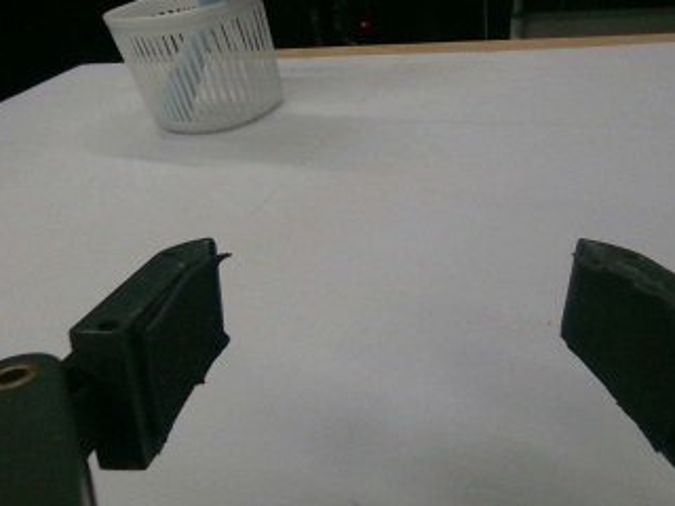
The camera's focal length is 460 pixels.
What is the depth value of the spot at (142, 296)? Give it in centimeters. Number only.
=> 7.6
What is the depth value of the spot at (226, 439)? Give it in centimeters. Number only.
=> 16.6
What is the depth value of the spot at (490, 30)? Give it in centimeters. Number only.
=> 157.8
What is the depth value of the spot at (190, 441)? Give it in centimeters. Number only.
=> 16.8
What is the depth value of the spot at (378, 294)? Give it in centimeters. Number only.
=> 20.6
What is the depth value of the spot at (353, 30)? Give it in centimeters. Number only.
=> 200.7
